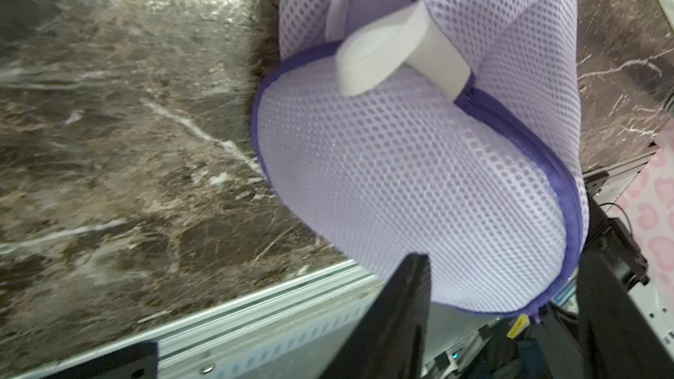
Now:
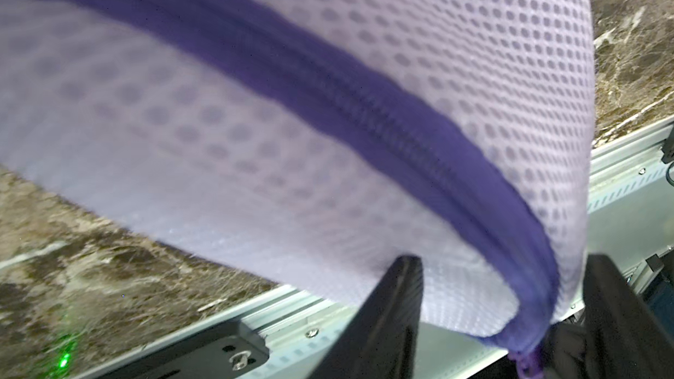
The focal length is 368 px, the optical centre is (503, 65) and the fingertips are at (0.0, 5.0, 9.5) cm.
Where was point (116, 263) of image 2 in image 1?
[135, 250]
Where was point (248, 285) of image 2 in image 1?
[198, 297]
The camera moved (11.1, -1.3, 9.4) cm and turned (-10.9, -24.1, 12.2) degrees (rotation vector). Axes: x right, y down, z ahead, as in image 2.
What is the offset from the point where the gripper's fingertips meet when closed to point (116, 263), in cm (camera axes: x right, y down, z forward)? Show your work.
Same point in image 1: (135, 250)
Lens distortion: small
Without the rotation = (135, 250) rotated by (10.9, 24.1, -12.2) degrees = (401, 177)
Disparity in x = 401 − 116 = 285 px
Pixels from centre = 401 − 503 = -102 px
Depth = (focal length × move right − pixels from centre × move ahead) / disparity = (368 × 11.1 − (-102) × 9.4) / 285 = (4084.8 − (-958.8)) / 285 = 5043.6 / 285 = 17.7 cm
Right of the camera ≈ -18.7 cm
Down from the camera ≈ 9.0 cm
Offset = (right, down, depth) − fingertips = (-18.7, 9.0, 17.7) − (0.0, 5.0, 9.5) = (-18.7, 4.0, 8.2) cm
Between the fingers? no
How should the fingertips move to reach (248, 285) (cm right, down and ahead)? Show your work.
Same point in image 1: (198, 297)
Lens distortion: small
Without the rotation = (198, 297) rotated by (10.9, 24.1, -12.2) degrees = (447, 207)
Disparity in x = 447 − 248 = 199 px
Pixels from centre = 447 − 503 = -56 px
Depth = (focal length × move right − pixels from centre × move ahead) / disparity = (368 × 11.1 − (-56) × 9.4) / 199 = (4084.8 − (-526.4)) / 199 = 4611.2 / 199 = 23.2 cm
Right of the camera ≈ -16.1 cm
Down from the camera ≈ 13.0 cm
Offset = (right, down, depth) − fingertips = (-16.1, 13.0, 23.2) − (0.0, 5.0, 9.5) = (-16.1, 8.0, 13.7) cm
Between the fingers? no
